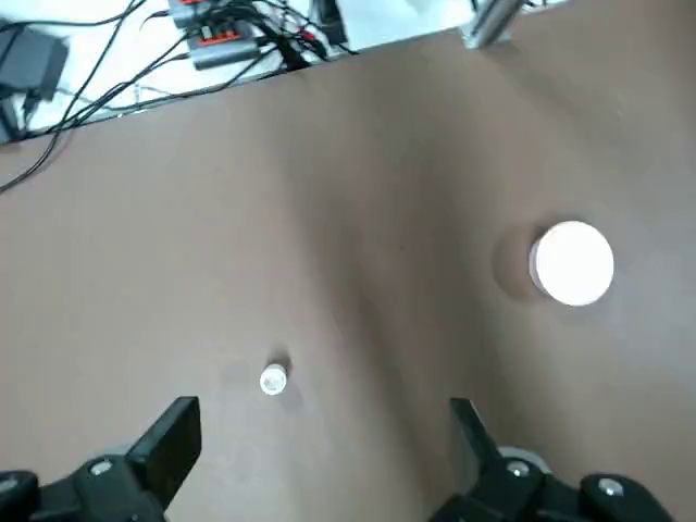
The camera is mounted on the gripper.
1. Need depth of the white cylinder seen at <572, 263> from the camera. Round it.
It's roughly 60 centimetres from the lens.
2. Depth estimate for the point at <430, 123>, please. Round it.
64 centimetres, roughly.
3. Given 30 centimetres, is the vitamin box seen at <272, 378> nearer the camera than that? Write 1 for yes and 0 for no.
0
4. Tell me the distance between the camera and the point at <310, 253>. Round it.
That's 60 centimetres.
